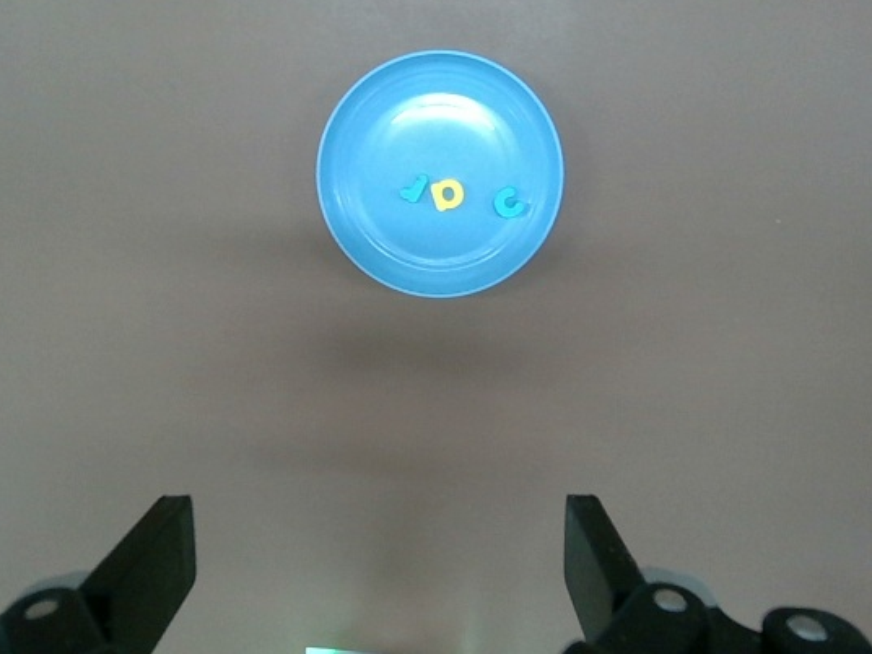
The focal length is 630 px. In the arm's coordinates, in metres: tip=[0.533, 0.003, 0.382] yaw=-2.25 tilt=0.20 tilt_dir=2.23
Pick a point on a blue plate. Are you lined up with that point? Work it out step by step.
Blue plate: pixel (440, 170)
Spot straight below the gripper: (429, 219)
Gap right in the image ~ 0.009 m
Gap up in the image ~ 0.041 m
Image right, in the arm's axes = (cos(yaw), sin(yaw)) = (cos(-2.25), sin(-2.25)) = (-0.628, -0.778)
Image up, in the arm's axes = (-sin(yaw), cos(yaw)) = (0.778, -0.628)
Move = gap right * image right + gap up * image up = 0.009 * (-0.628, -0.778) + 0.041 * (0.778, -0.628) = (0.026, -0.033) m
New position = tip + move = (0.533, 0.003) + (0.026, -0.033) = (0.559, -0.030) m
Length of the move = sqrt(0.026**2 + (-0.033)**2) = 0.042 m
Lined up (within 0.02 m)? 0.042 >= 0.02, so no
